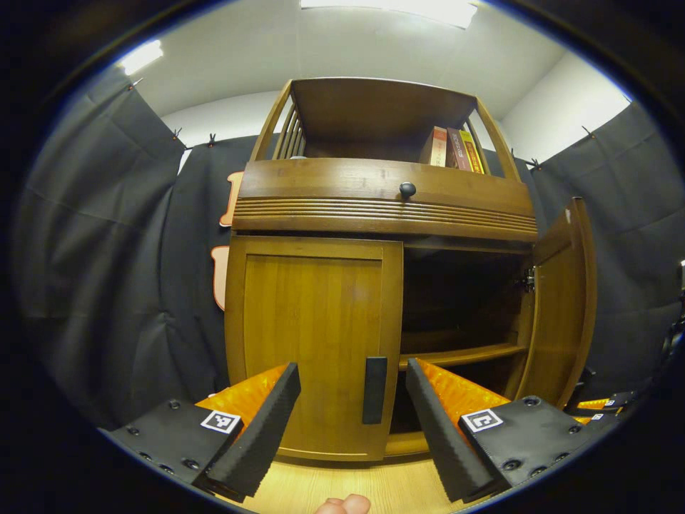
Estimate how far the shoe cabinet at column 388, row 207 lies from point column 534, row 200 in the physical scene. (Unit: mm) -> Best guess: 1213 mm.
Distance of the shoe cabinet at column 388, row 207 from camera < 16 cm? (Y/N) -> N
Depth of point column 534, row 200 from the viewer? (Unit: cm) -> It's about 93.1 cm away.
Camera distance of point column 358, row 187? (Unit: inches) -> Roughly 14.4 in from the viewpoint.
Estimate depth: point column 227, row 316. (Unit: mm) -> Roughly 335 mm.
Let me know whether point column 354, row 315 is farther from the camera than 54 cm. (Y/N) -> N
